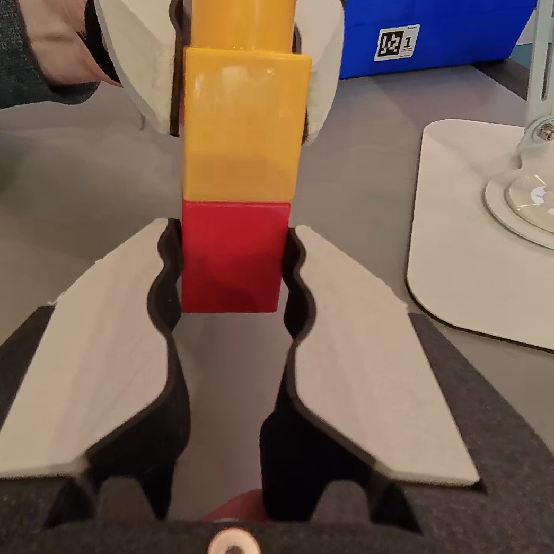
<question>i need the depth for the point at (428, 343)
A: 8.9cm B: 18.7cm</question>
<answer>A</answer>
<question>From the viewpoint of this shot, is the point at (498, 518) under 10cm away?
A: Yes B: No</question>
<answer>A</answer>
<question>How far is the point at (189, 329) from where the picture was taken?
A: 11.4cm B: 22.0cm</question>
<answer>B</answer>
<question>What distance separates the point at (46, 259) from the camera?
A: 24.9cm B: 39.0cm</question>
<answer>A</answer>
<question>How far off is the point at (335, 306) from whoever took this picture?
A: 34.1cm B: 64.6cm C: 18.0cm D: 9.5cm</question>
<answer>D</answer>
<question>For the point at (38, 185) and the point at (14, 276), which is farther from the camera?
A: the point at (38, 185) B: the point at (14, 276)</question>
<answer>A</answer>
<question>What is the direct line distance between the point at (335, 306) and the point at (189, 329)?
A: 8.4cm B: 13.9cm</question>
<answer>B</answer>
